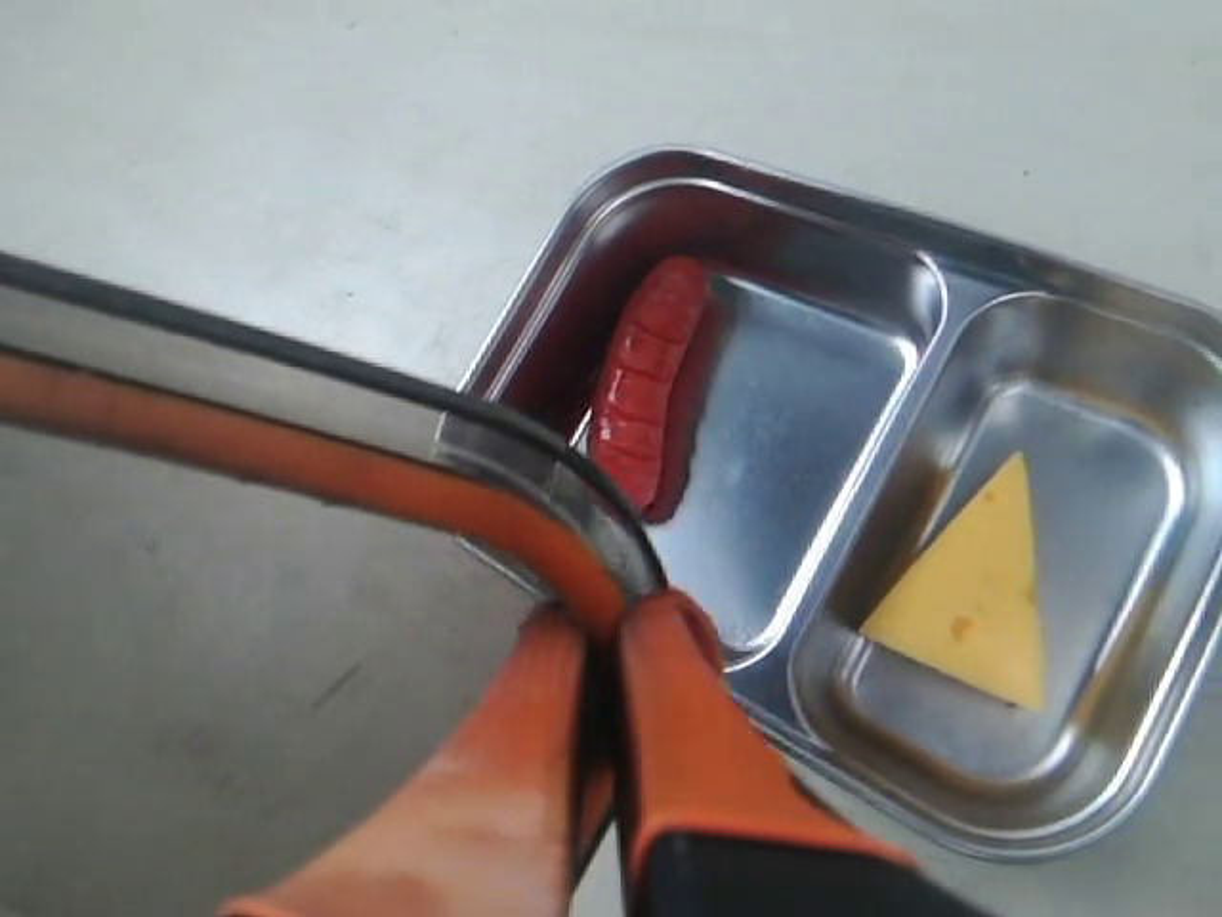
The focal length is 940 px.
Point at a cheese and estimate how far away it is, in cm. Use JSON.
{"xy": [961, 612], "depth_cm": 26.5}
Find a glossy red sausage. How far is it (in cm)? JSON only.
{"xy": [634, 405], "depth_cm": 32.9}
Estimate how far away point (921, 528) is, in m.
0.301
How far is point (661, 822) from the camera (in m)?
0.071
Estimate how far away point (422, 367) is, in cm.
39.5
